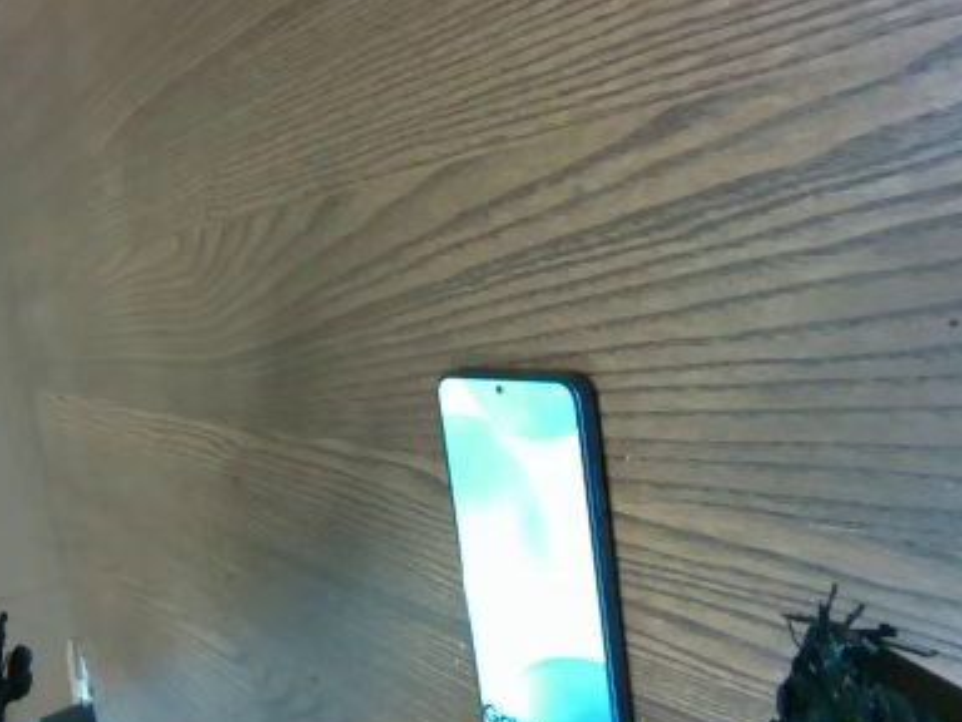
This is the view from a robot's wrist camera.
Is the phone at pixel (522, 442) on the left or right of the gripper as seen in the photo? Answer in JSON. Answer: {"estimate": "right"}
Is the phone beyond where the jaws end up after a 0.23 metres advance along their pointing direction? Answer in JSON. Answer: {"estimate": false}
